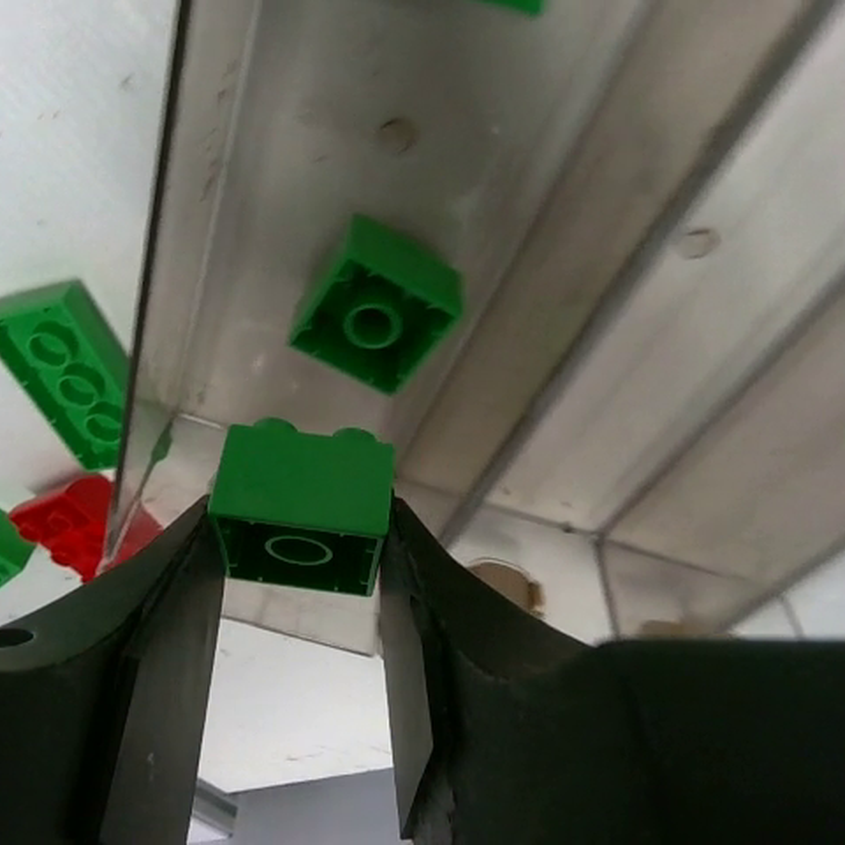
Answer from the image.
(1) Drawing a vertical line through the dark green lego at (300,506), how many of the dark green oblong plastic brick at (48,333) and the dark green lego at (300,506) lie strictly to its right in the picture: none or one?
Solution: none
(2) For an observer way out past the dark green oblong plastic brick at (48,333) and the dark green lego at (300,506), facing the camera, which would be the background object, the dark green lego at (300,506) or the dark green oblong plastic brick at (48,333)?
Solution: the dark green lego
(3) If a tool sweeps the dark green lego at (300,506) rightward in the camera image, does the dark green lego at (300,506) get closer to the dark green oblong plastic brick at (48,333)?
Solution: no
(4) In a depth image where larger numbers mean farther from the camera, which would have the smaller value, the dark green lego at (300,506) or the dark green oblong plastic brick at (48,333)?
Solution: the dark green lego
